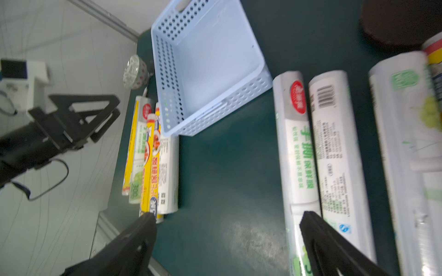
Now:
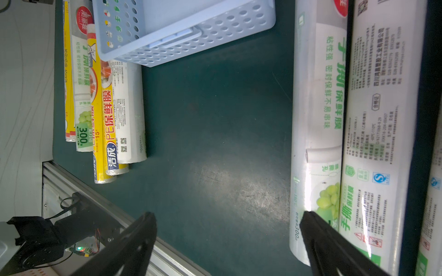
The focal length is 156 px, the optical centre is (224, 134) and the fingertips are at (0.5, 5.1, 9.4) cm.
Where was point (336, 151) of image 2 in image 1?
[312, 206]
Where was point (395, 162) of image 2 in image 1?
[351, 215]
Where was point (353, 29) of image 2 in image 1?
[312, 120]
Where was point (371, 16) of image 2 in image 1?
[317, 115]
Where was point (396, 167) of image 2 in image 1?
[353, 219]
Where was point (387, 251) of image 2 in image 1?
out of view
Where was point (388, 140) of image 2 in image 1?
[342, 197]
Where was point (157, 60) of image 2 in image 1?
[198, 129]
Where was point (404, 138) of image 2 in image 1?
[353, 196]
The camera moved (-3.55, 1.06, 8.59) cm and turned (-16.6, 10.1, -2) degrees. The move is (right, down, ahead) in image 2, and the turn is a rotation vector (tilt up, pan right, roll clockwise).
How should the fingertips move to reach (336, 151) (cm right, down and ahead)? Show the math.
Match in image 1: (312, 206)
Lens distortion: small
With the camera's turn undone = (312, 206) rotated by (16.6, -10.1, 2) degrees = (272, 155)
Disparity in x = 272 - 336 = -64 px
Pixels from centre = 272 - 224 = 48 px
Depth = (focal length * move right - pixels from centre * move ahead) / disparity = (156 * (-3.55) - 48 * 8.59) / (-64) = (-553.8 - 412.32) / (-64) = -966.12 / (-64) = 15.1 cm
Right of the camera ≈ 10.8 cm
Down from the camera ≈ 1.5 cm
From the fingertips = (right, down, depth) - fingertips = (10.8, 1.5, 15.1) - (0.5, 5.1, 9.4) = (10.3, -3.6, 5.7) cm
Would the fingertips close on that exact spot? no
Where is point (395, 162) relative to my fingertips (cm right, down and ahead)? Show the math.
Match in image 1: (351, 215)
Lens distortion: small
With the camera's turn undone = (351, 215) rotated by (16.6, -10.1, 2) degrees = (300, 161)
Disparity in x = 300 - 395 = -95 px
Pixels from centre = 300 - 224 = 76 px
Depth = (focal length * move right - pixels from centre * move ahead) / disparity = (156 * (-3.55) - 76 * 8.59) / (-95) = (-553.8 - 652.84) / (-95) = -1206.64 / (-95) = 12.7 cm
Right of the camera = (x - centre x) * depth / focal length = (395 - 224) * 12.7 / 156 = 13.9 cm
Down from the camera = (y - centre y) * depth / focal length = (162 - 134) * 12.7 / 156 = 2.3 cm
From the fingertips = (right, down, depth) - fingertips = (13.9, 2.3, 12.7) - (0.5, 5.1, 9.4) = (13.4, -2.8, 3.3) cm
Would the fingertips close on that exact spot? no
